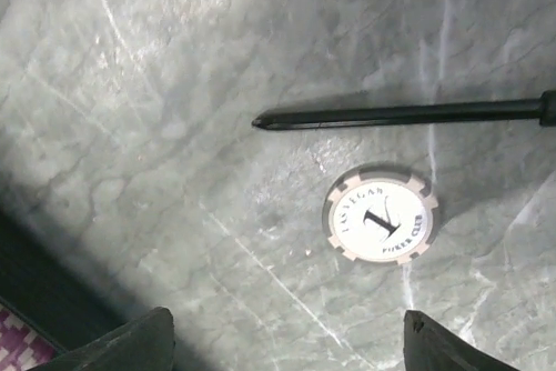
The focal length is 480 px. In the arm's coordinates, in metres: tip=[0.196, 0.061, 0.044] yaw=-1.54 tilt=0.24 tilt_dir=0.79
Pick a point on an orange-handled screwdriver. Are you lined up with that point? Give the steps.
Orange-handled screwdriver: pixel (515, 104)
Going straight down, the gripper lands at: (307, 241)
Error right in the image ≈ 0.057 m
Error up in the image ≈ 0.060 m
Image right, in the arm's axes = (cos(yaw), sin(yaw)) = (cos(-1.54), sin(-1.54)) = (0.031, -1.000)
Image up, in the arm's axes = (-sin(yaw), cos(yaw)) = (1.000, 0.031)
Move = error right × image right + error up × image up = 0.057 × (0.031, -1.000) + 0.060 × (1.000, 0.031) = (0.062, -0.055) m
Goal = tip + move = (0.196, 0.061) + (0.062, -0.055) = (0.258, 0.006) m
Distance to move = √(0.062² + (-0.055)²) = 0.083 m
Lined up (within 0.02 m)? 0.083 ≥ 0.02, so no
